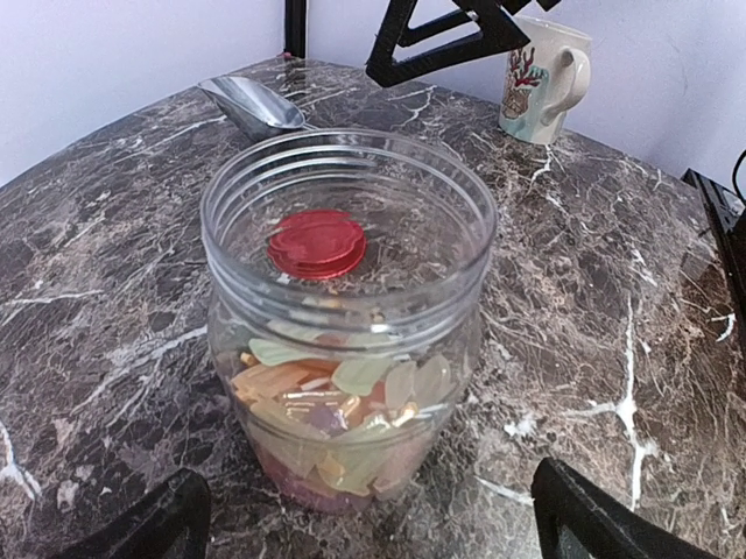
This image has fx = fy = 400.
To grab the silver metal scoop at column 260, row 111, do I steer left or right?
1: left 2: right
1

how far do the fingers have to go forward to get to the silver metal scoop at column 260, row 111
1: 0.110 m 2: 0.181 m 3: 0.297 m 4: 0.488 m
3

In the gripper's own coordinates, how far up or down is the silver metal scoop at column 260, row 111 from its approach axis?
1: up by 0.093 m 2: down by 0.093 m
1

